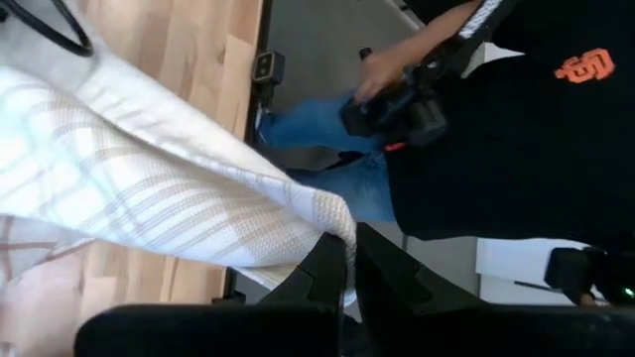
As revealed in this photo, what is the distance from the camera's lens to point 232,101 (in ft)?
1.68

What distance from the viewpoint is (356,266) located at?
89 mm

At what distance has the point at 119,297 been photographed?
40.4 cm

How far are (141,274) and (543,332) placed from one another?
0.48 metres

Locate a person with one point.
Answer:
(516, 119)

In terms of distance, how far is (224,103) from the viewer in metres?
0.50

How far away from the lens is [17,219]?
33.3 centimetres

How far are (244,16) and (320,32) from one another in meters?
1.38

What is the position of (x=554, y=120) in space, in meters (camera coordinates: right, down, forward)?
(0.378, -0.098, 0.513)

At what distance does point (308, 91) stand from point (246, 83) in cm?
122.9

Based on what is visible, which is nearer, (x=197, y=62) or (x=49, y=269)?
(x=49, y=269)

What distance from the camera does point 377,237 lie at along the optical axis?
90mm

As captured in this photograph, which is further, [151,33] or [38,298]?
[151,33]

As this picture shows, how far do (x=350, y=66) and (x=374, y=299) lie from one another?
2033 mm

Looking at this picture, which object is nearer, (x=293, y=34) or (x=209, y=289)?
(x=209, y=289)

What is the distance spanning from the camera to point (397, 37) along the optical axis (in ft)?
7.67

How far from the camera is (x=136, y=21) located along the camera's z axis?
1.345 feet

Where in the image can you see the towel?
(332, 212)

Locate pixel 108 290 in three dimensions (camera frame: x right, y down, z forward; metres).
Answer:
(-0.262, 0.135, 0.395)
